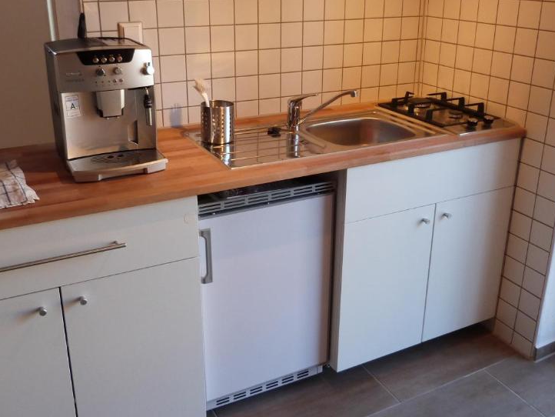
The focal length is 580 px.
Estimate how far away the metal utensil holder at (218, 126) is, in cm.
192.7
